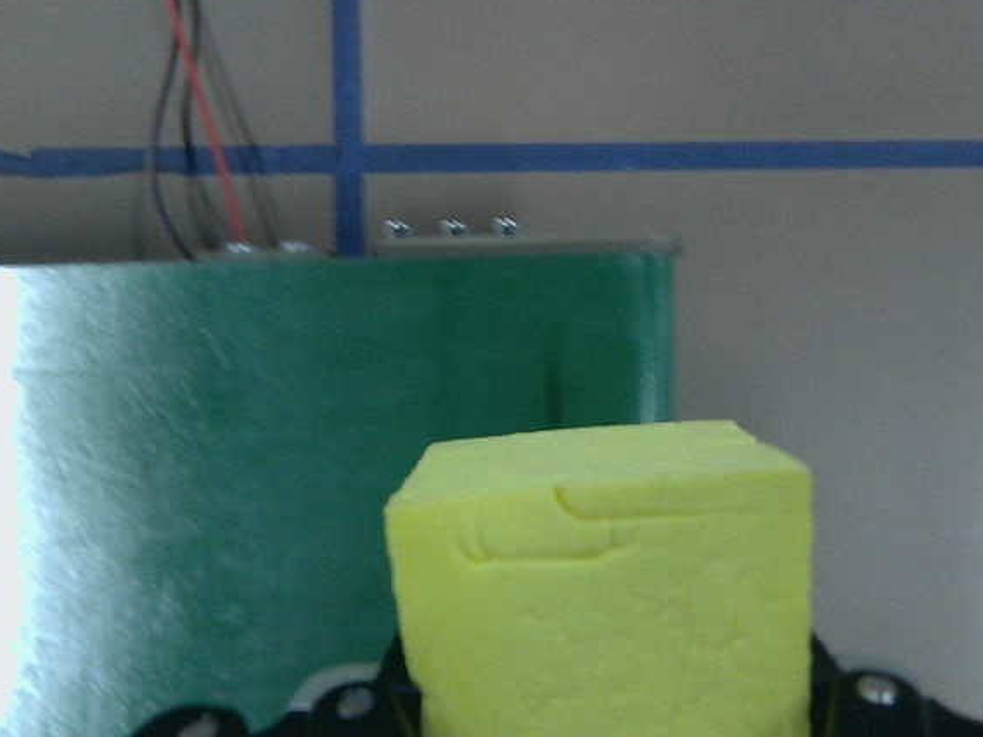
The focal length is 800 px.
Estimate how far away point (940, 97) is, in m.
0.283
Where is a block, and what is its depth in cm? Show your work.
Position in the image: (604, 582)
Edge pixels: (393, 579), (809, 579)
Size in the image = 809 - 393 = 416 px
Physical size ≈ 5.7 cm
Distance from the camera = focal length × physical size / size in the image = 800 × 5.7 / 416 = 11.0 cm
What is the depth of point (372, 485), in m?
0.208
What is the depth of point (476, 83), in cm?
27.7
